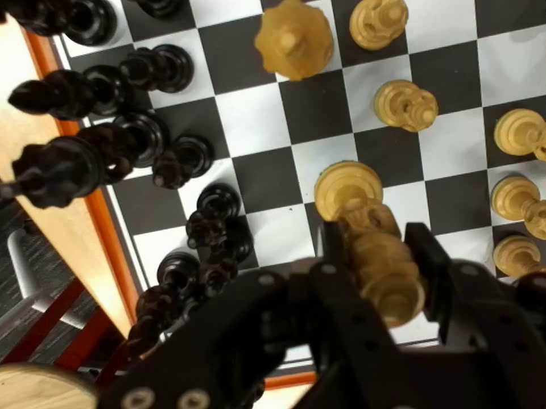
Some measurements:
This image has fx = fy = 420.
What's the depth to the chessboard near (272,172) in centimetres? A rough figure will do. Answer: roughly 27 cm
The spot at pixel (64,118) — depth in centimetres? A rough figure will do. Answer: roughly 22 cm
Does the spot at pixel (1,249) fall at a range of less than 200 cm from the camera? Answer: yes
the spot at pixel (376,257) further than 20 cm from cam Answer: no
